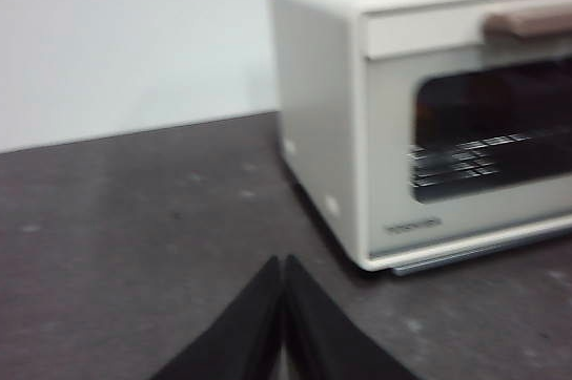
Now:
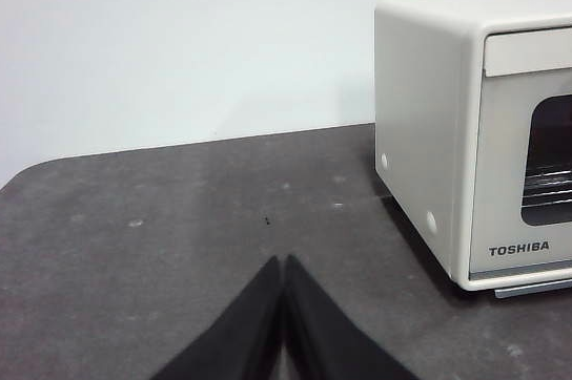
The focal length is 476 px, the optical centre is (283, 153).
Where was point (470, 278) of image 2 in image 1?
[371, 259]
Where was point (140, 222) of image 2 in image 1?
[35, 226]
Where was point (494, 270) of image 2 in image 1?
[392, 249]
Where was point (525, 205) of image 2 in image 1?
[415, 184]
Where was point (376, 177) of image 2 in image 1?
[284, 164]
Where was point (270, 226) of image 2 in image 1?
[179, 221]
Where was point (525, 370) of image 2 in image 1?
[424, 344]
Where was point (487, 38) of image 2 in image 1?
[365, 21]
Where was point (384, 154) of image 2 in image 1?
[290, 141]
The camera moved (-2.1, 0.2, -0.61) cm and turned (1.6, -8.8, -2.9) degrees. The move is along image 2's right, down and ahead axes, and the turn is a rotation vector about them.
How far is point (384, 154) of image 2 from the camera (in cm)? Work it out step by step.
Same point in image 1: (290, 141)
Lens distortion: small
Corrected for the turn = (290, 141) rotated by (-1.6, 8.8, 2.9) degrees = (364, 156)
Shift in x = 364 - 384 = -20 px
Pixels from centre = 364 - 283 = 81 px
Depth = (focal length * move right - pixels from centre * move ahead) / shift = (476 * (-2.1) - 81 * (-0.61)) / (-20) = (-999.6 - (-49.41)) / (-20) = -950.19 / (-20) = 47.5 cm
